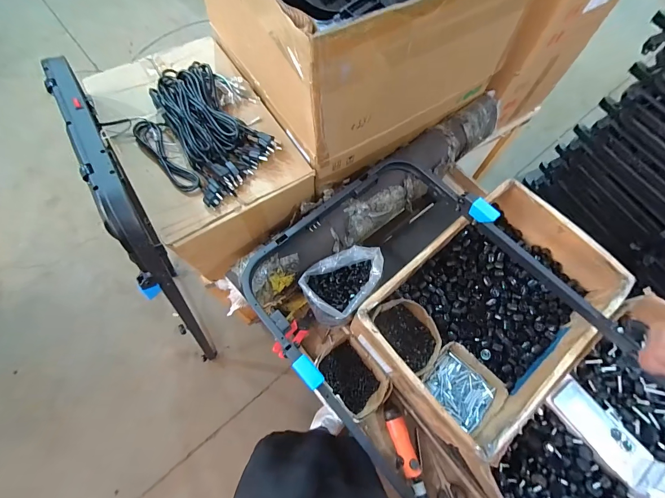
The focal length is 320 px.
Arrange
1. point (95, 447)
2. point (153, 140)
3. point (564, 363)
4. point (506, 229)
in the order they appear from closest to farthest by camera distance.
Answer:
point (564, 363) < point (153, 140) < point (506, 229) < point (95, 447)

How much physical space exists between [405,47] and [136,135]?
58.9 cm

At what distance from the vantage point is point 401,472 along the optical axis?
2.266 ft

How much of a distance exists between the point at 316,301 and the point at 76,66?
2.325 m

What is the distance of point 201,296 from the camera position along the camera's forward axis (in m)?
1.474

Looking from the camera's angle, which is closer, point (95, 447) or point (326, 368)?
point (326, 368)

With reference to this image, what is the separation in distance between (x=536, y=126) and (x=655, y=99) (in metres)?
1.079

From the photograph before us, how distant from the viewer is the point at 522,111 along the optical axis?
1.062 metres

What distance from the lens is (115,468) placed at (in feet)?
3.896

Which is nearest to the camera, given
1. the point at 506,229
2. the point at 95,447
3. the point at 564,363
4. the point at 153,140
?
the point at 564,363

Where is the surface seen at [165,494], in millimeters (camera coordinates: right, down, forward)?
(-630, 927, 1195)

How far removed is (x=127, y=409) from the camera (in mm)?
1242

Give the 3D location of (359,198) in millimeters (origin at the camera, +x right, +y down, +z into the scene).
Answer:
(61, -118, 730)

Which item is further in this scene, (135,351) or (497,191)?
(135,351)

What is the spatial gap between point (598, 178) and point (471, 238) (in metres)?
0.886

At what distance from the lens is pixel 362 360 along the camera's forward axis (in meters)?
0.773

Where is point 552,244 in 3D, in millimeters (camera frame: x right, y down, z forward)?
(546, -11, 785)

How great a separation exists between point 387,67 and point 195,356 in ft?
4.341

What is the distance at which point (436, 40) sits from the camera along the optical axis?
583 millimetres

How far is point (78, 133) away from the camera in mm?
537

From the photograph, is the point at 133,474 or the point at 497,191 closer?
the point at 497,191

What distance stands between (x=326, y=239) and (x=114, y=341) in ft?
3.977

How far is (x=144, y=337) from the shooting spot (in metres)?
1.364
